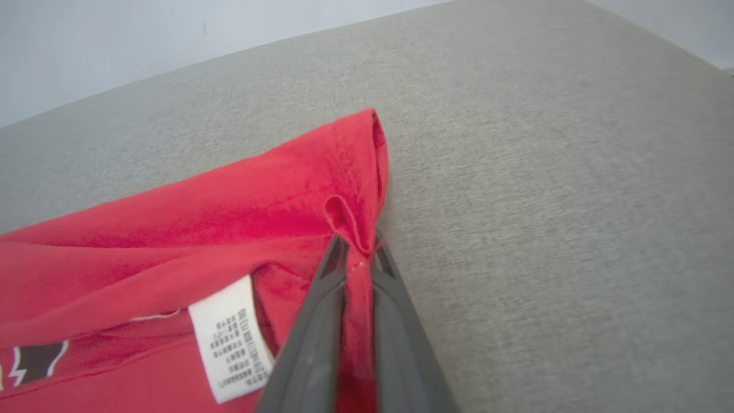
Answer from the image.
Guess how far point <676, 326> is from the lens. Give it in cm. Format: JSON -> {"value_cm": 8.9}
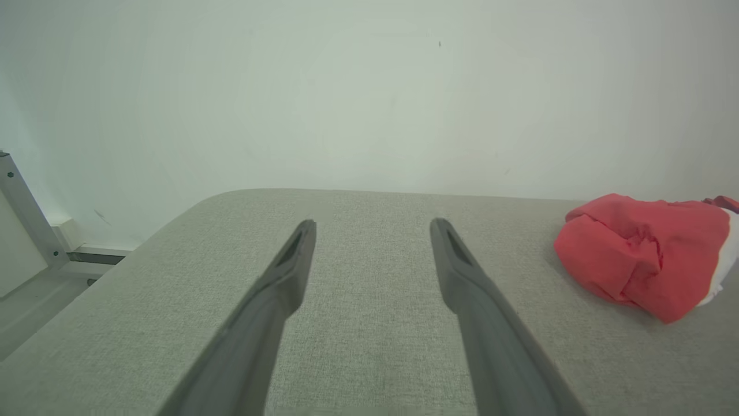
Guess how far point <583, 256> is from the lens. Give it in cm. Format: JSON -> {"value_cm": 26.5}
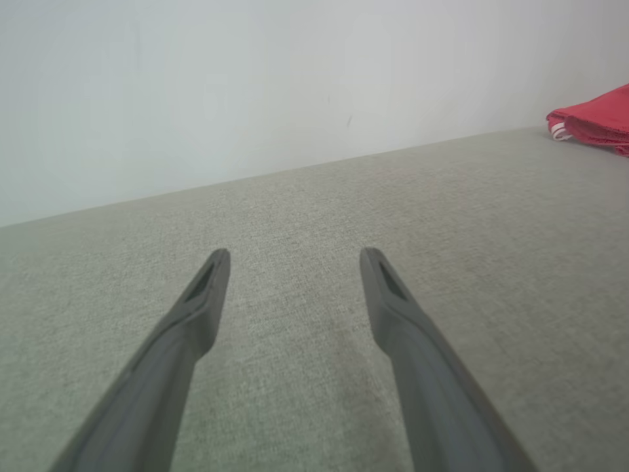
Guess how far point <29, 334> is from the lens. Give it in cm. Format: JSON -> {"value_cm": 14.3}
